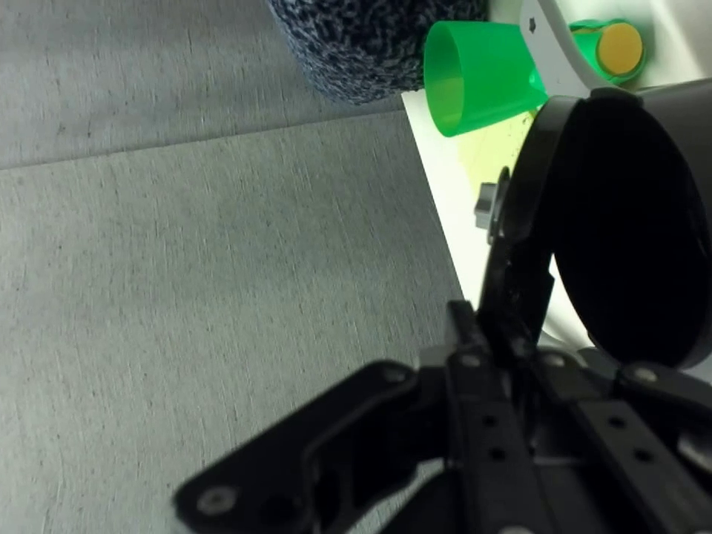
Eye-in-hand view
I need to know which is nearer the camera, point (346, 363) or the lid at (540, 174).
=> The lid at (540, 174)
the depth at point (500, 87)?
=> About 0.359 m
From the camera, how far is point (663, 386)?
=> About 0.113 m
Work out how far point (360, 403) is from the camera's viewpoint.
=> About 0.110 m
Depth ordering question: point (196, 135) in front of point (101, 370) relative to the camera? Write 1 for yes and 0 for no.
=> 0
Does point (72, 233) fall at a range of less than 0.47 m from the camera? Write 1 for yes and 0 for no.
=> 0
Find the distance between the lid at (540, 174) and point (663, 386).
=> About 0.064 m
